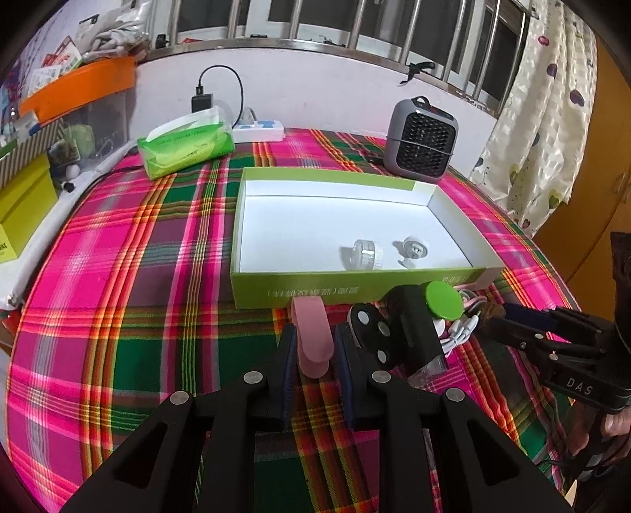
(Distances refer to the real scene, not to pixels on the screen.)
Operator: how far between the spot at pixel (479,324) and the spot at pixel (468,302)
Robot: 0.9 inches
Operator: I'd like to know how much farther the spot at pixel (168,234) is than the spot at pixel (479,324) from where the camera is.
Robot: 1.2 inches
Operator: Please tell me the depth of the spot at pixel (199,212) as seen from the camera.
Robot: 8.7 inches
